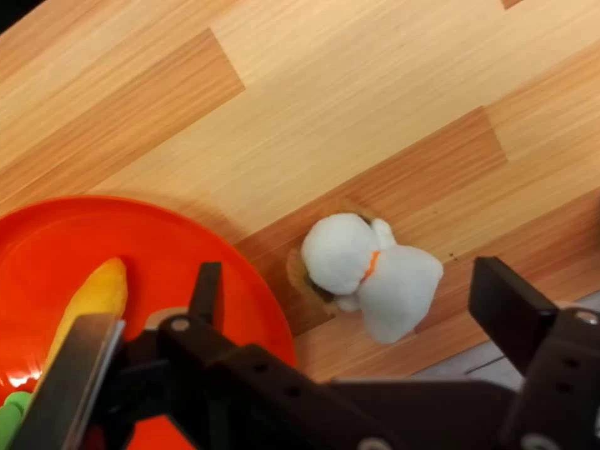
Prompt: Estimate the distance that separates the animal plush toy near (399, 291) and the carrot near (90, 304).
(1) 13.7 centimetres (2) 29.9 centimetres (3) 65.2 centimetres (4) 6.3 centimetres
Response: 1

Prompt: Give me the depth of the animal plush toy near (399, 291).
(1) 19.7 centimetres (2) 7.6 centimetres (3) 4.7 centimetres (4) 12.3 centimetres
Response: 1

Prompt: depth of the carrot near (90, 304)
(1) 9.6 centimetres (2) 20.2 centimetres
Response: 2

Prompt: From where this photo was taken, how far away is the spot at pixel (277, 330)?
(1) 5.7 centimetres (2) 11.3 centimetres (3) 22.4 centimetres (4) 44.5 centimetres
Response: 3

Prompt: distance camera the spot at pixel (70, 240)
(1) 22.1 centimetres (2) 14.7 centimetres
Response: 1

